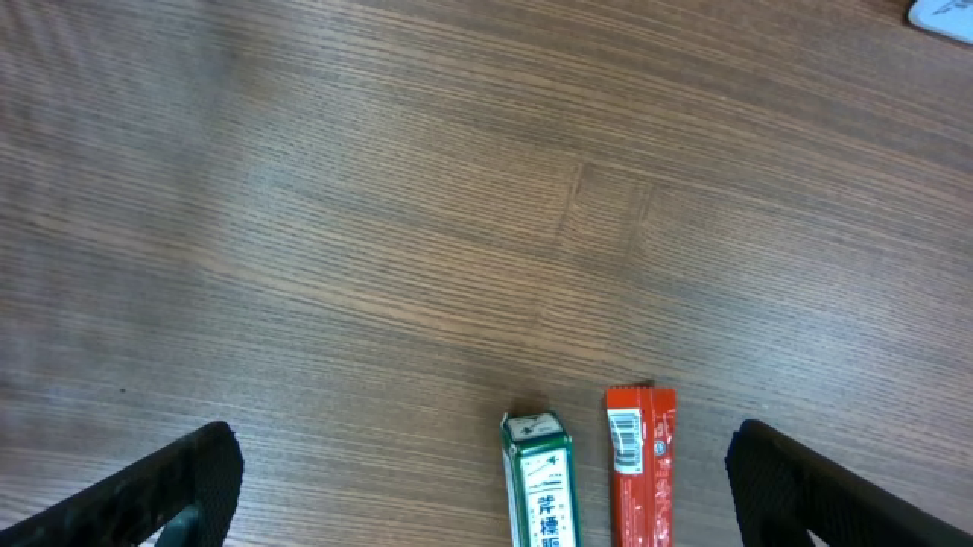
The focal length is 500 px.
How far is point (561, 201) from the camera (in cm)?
23.8
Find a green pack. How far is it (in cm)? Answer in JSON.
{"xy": [535, 439], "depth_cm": 22.5}
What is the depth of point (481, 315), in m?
0.240
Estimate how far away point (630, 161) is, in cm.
24.0
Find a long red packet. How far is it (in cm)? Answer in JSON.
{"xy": [640, 407], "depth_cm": 24.7}
